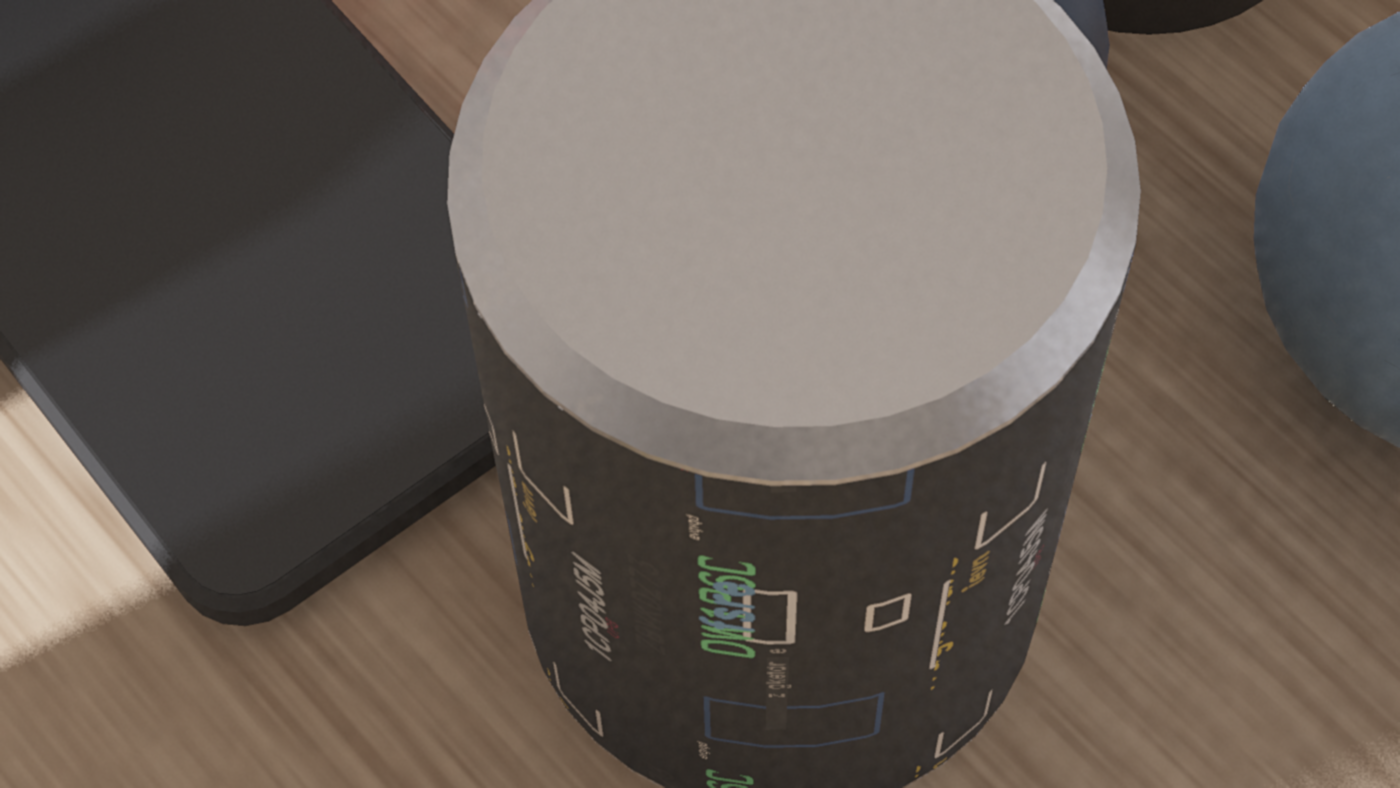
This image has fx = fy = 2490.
need distance the surface at <1013, 488> to the can at <789, 362>
[centimeters] 3.4 cm
Find the real distance, not the image one, between the surface at <535, 27> and the surface at <390, 486>. [centimeters] 10.6 cm
How far does the camera sit from the can at <789, 362>? [centimeters] 25.1 cm
Which sits further from the lens, the surface at <390, 486> or the surface at <1013, 488>? The surface at <390, 486>
Find the distance between the surface at <1390, 413> and the camera. [centimeters] 33.6 cm
Which is farther out, the surface at <204, 275> or the surface at <939, 394>? The surface at <204, 275>
